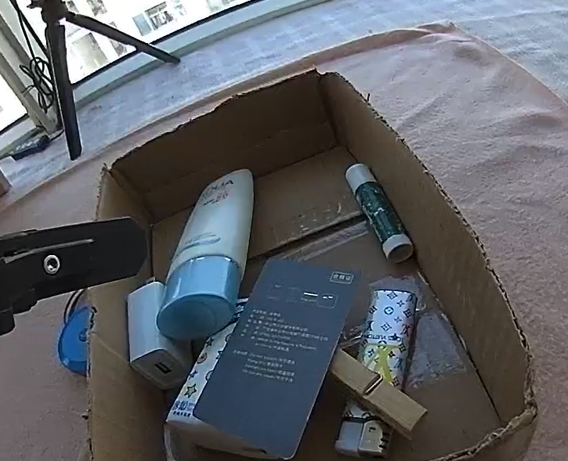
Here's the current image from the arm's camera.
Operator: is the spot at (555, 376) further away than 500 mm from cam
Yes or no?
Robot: no
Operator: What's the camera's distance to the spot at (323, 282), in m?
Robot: It's roughly 0.228 m from the lens.
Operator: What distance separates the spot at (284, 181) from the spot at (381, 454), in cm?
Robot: Around 20.6 cm.
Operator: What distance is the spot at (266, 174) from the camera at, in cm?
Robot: Roughly 35.1 cm from the viewpoint.
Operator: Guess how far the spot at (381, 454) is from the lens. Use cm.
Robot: About 18.0 cm from the camera.
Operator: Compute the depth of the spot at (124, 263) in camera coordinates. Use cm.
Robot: Somewhere near 14.1 cm.
